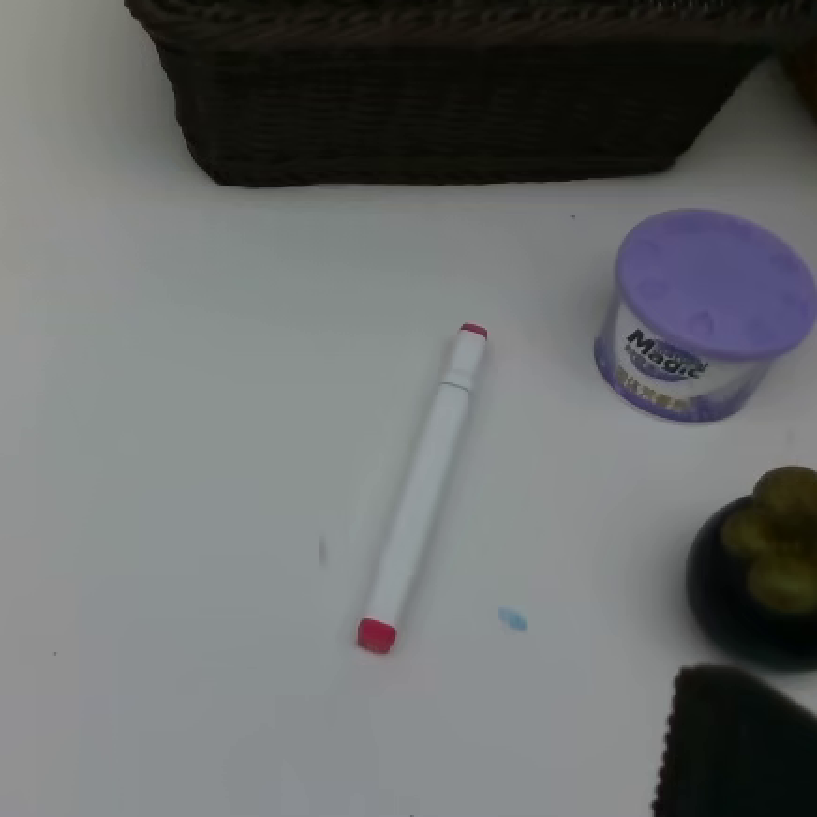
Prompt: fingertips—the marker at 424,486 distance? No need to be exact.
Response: 43 centimetres

